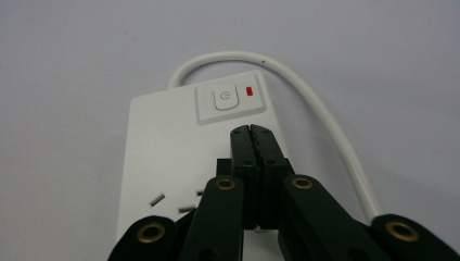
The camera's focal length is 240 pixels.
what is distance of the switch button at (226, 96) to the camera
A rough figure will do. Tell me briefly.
5 inches or so.
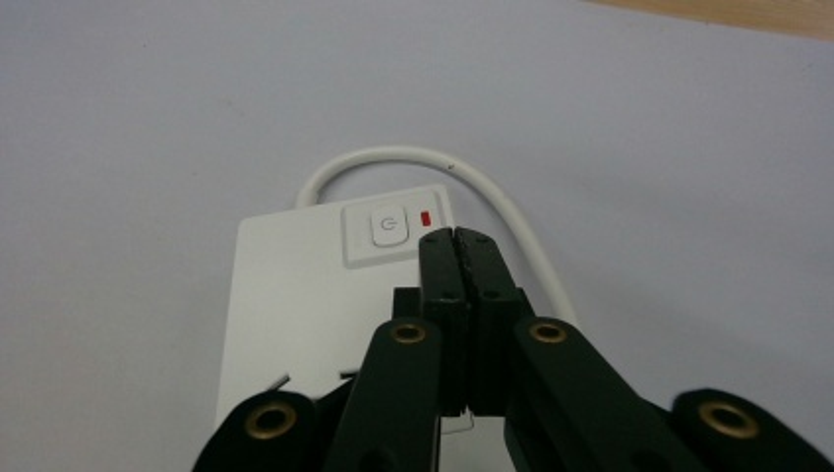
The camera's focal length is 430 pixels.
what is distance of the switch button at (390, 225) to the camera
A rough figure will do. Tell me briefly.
6 inches or so.
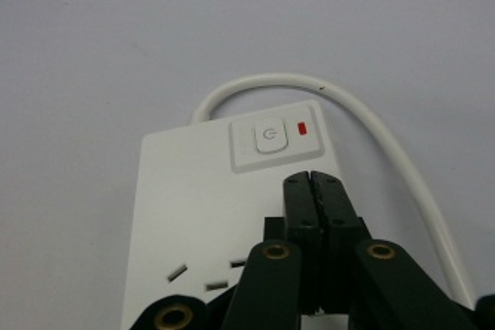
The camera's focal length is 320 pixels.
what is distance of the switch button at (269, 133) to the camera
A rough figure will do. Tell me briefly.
5 inches or so.
